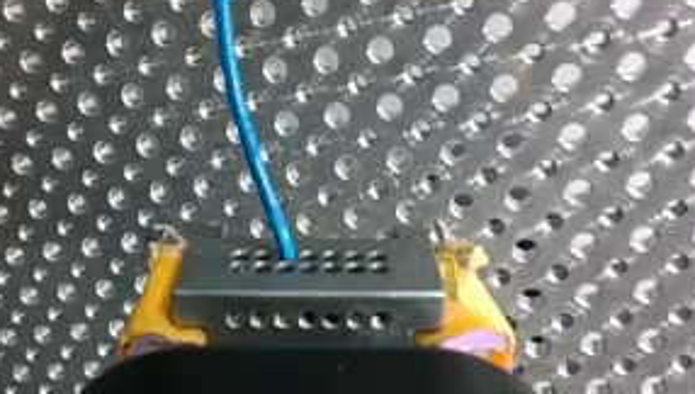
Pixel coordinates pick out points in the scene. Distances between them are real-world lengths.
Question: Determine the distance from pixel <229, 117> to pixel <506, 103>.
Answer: 0.103 m.

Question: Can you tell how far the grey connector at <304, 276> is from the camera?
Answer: 0.111 m.

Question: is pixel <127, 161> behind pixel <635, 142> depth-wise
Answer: Yes.

